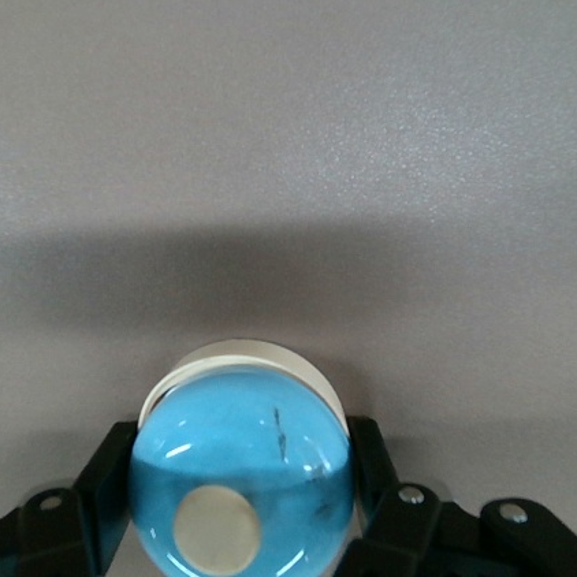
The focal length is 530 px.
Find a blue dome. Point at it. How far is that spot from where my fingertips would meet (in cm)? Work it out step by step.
Where the fingertips would meet: pixel (244, 443), depth ≈ 16.4 cm
Blue dome: pixel (250, 432), depth ≈ 12.2 cm
Ahead = object depth − fingertip depth = 12.2 − 16.4 = -4.2 cm
Right of the fingertips ≈ 0.4 cm
Down from the fingertips ≈ -1.8 cm
Distance = √(ahead² + right² + down²) = √((-4.2)² + 0.4² + (-1.8)²) = 4.6 cm
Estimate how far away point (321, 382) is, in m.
0.15
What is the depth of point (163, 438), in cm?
12.5
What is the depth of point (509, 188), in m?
0.14
